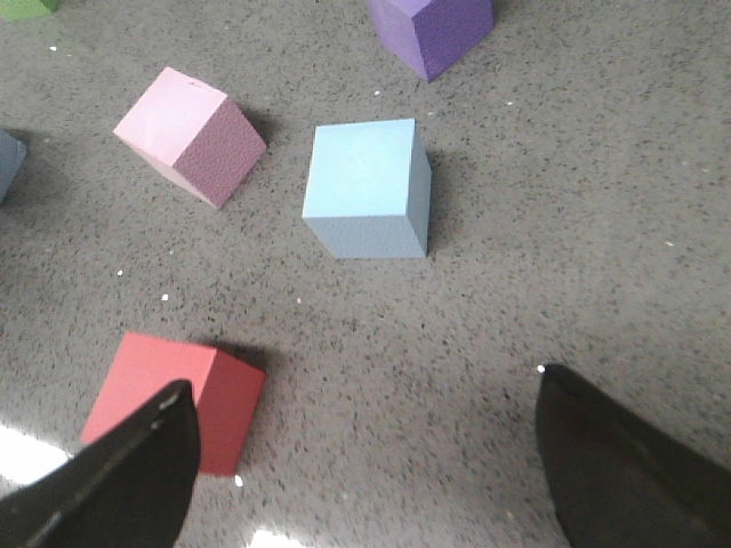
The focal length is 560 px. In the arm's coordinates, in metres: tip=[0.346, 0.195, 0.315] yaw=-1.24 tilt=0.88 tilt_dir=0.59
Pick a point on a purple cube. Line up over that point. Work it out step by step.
Purple cube: at (430, 33)
Spot straight below the gripper: (492, 498)
Error right in the image ≈ -0.001 m
Error up in the image ≈ 0.270 m
Image right, in the arm's axes = (cos(yaw), sin(yaw)) = (cos(-1.24), sin(-1.24)) = (0.325, -0.946)
Image up, in the arm's axes = (-sin(yaw), cos(yaw)) = (0.946, 0.325)
Move = error right × image right + error up × image up = -0.001 × (0.325, -0.946) + 0.270 × (0.946, 0.325) = (0.255, 0.089) m
Goal = tip + move = (0.346, 0.195) + (0.255, 0.089) = (0.601, 0.284) m
Distance to move = √(0.255² + 0.089²) = 0.270 m
Already lined up (within 0.02 m)? 0.270 ≥ 0.02, so no
